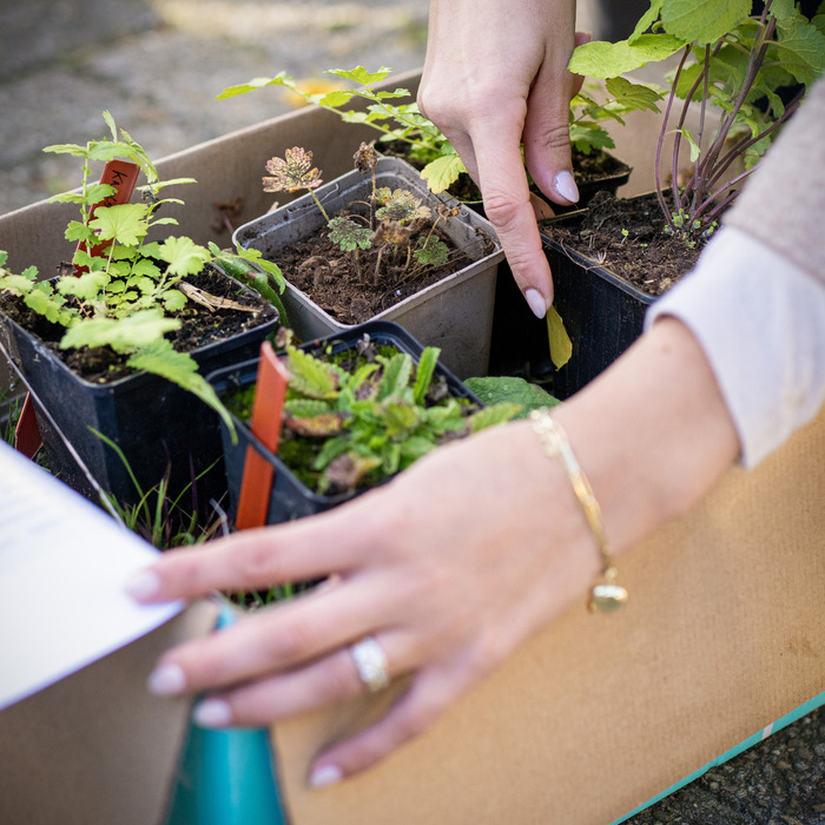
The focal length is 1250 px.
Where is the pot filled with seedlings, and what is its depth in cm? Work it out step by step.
Position in the image: (348, 416)
Endpoints: (225, 449), (517, 404)
Size in pixels = √((517 − 225)² + (449 − 404)²) = 295 px
True size ≈ 10.3 cm
Distance = focal length × true size / size in pixels = 1250 × 10.3 / 295 = 43.6 cm
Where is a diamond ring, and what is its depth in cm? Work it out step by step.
Position in the image: (370, 664)
Endpoints: (363, 638), (380, 690)
Size in pixels = √((380 − 363)² + (690 − 638)²) = 55 px
True size ≈ 1.6 cm
Distance = focal length × true size / size in pixels = 1250 × 1.6 / 55 = 36.4 cm
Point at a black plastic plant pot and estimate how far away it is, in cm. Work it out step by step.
Position in the image: (285, 481)
Endpoints: (229, 490), (408, 332)
Size in pixels = √((408 − 229)² + (490 − 332)²) = 239 px
True size ≈ 8.7 cm
Distance = focal length × true size / size in pixels = 1250 × 8.7 / 239 = 45.5 cm
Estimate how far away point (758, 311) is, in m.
0.378
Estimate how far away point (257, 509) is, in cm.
43.8
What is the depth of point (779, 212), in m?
0.378
